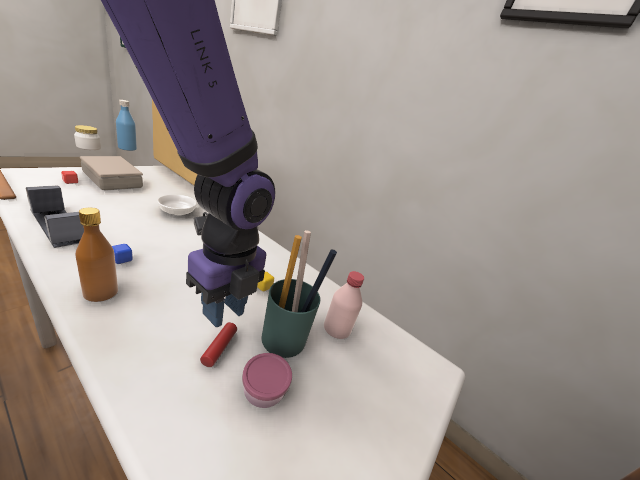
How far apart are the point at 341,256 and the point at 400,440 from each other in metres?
0.955

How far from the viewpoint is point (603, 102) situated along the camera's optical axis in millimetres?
712

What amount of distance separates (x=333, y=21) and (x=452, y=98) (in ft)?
1.937

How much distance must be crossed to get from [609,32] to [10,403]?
2.055 metres

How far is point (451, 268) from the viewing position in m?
1.037

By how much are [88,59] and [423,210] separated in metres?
3.063

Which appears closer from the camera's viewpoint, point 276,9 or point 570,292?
point 570,292

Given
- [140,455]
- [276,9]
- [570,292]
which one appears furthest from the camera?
[276,9]

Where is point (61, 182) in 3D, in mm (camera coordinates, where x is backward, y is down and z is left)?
(-840, -174, 784)

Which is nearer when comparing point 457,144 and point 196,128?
point 196,128

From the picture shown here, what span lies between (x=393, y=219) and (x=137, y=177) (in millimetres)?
937

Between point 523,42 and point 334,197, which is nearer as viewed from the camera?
point 523,42

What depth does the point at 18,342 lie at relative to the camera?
110.3 centimetres

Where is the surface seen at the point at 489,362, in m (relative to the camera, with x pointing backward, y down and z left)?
(-1.028, 0.454, -0.629)

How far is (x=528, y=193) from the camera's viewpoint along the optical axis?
0.847 metres

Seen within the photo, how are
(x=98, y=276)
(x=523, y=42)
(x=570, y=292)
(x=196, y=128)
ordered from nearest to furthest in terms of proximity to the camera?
(x=196, y=128)
(x=98, y=276)
(x=523, y=42)
(x=570, y=292)

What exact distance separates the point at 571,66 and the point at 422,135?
1.330 ft

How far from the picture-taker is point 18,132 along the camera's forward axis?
2.255m

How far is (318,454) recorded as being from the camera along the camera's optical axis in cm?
37.3

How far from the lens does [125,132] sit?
3.902 feet

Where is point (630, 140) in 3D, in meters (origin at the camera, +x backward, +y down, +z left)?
(-0.698, -0.251, -0.782)

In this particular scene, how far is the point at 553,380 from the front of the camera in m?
0.915

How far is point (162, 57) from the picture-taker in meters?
0.199
